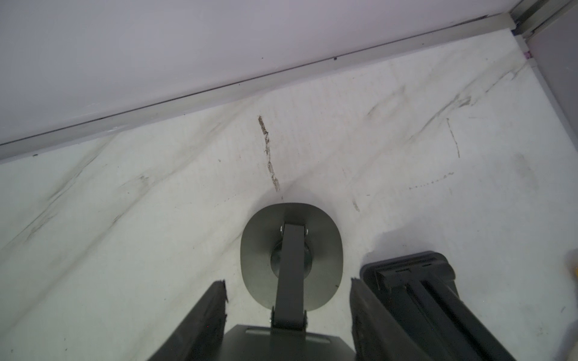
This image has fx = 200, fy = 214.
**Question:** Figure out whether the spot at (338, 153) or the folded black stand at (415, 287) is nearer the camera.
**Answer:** folded black stand at (415, 287)

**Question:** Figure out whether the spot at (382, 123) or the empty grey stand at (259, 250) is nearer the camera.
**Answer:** empty grey stand at (259, 250)

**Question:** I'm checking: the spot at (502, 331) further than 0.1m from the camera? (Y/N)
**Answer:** Y

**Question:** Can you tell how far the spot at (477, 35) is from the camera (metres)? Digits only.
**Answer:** 0.221

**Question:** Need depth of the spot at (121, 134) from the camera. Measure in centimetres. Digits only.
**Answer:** 19.6

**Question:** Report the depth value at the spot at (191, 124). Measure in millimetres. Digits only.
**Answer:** 197

